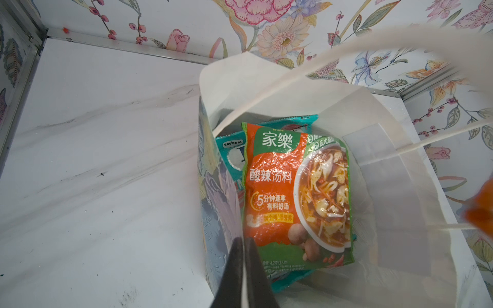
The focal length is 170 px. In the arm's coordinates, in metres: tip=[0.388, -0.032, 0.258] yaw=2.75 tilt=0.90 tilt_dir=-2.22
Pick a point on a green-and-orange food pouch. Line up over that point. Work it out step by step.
Green-and-orange food pouch: pixel (296, 213)
Spot straight below the gripper: (200, 234)
Offset right in the image ≈ 0.064 m
Offset up in the image ≈ 0.021 m
Image right, in the arm's axes = (cos(yaw), sin(yaw)) = (cos(2.75), sin(2.75)) = (-0.924, 0.382)
Image up, in the arm's axes = (-sin(yaw), cos(yaw)) = (-0.382, -0.924)
Move = offset right * image right + offset up * image up = 0.064 * (-0.924, 0.382) + 0.021 * (-0.382, -0.924) = (-0.067, 0.005) m
Target = tip + move = (0.388, -0.032) + (-0.067, 0.005) = (0.321, -0.027) m
Length of the move = sqrt((-0.067)^2 + 0.005^2) = 0.067 m
Lined up to begin with (within 0.02 m)? 0.067 >= 0.02, so no
